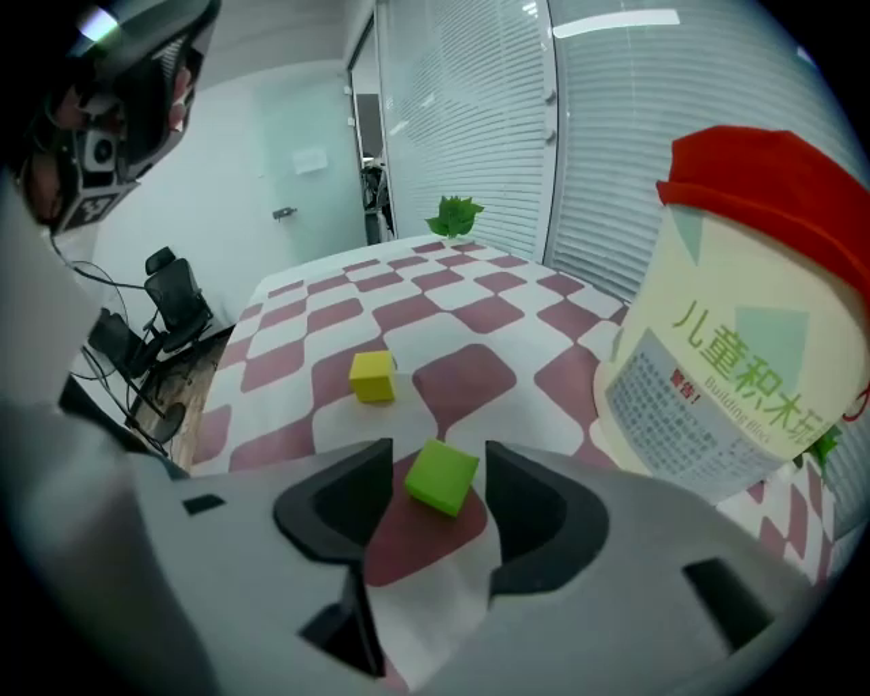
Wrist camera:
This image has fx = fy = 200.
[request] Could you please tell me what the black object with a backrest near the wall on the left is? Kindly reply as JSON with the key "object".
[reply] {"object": "office chair"}
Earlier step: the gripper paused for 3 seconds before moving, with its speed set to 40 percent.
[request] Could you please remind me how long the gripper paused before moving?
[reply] The gripper paused for 3 seconds.
[request] How wide is the yellow block at 374,374 from the gripper's point of view, in millimetres?
[reply] 34 mm.
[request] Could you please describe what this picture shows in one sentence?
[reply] A gripper is positioned over a table with a checkered cover that holds two small colored blocks and a large container with a red top, in a room with glass walls and blinds.
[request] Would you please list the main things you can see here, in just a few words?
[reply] Blocks, gripper, container, checkered table, chairs, plant, door
